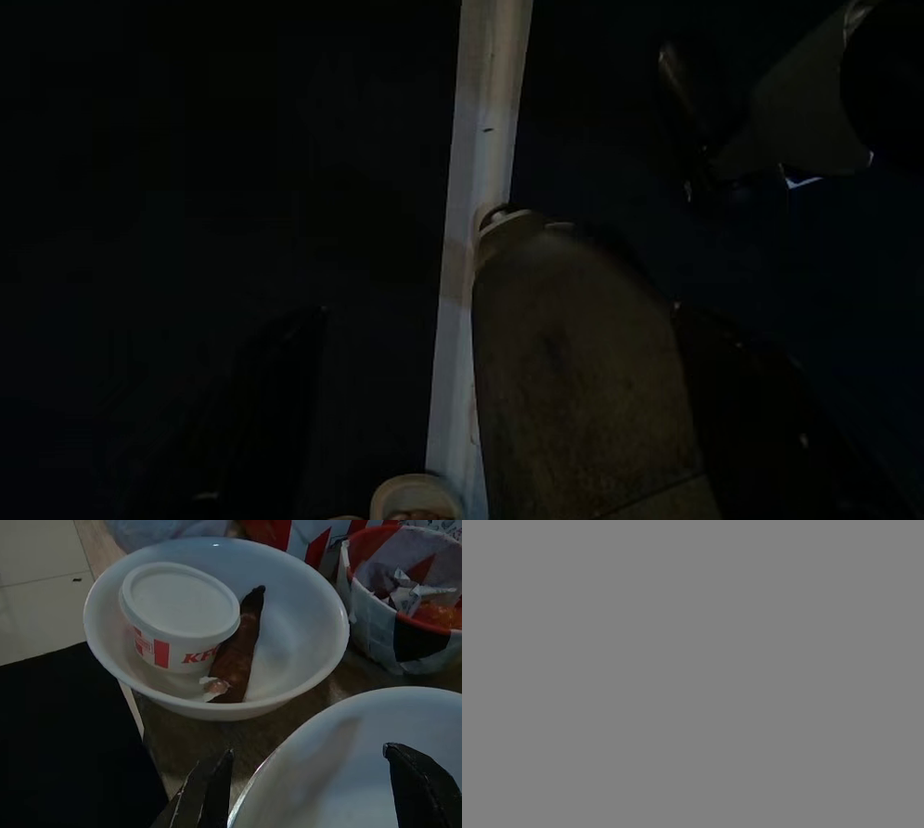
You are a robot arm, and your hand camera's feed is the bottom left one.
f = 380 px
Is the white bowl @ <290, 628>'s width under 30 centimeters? Yes.
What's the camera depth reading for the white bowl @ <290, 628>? Approx. 25.2 centimeters.
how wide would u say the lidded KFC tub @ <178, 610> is Approx. 5.8 centimeters.
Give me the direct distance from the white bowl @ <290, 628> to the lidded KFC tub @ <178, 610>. Approx. 8.0 centimeters.
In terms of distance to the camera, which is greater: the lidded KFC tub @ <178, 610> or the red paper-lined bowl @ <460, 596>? The red paper-lined bowl.
